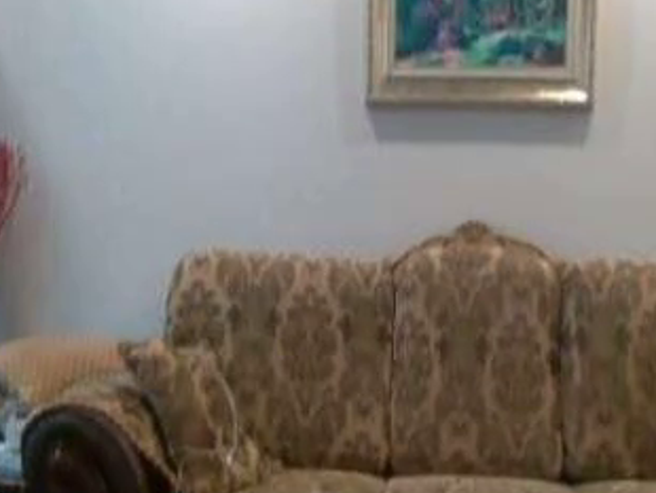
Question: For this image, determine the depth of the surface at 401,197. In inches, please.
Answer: 98.6in

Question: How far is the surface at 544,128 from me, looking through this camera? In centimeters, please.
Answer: 244.6cm

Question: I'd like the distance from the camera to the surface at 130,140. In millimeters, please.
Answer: 2639mm

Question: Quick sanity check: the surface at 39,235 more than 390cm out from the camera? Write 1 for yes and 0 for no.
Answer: 0

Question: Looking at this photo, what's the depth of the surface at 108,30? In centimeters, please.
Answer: 266.5cm

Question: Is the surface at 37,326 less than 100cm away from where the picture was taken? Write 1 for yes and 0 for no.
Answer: 0

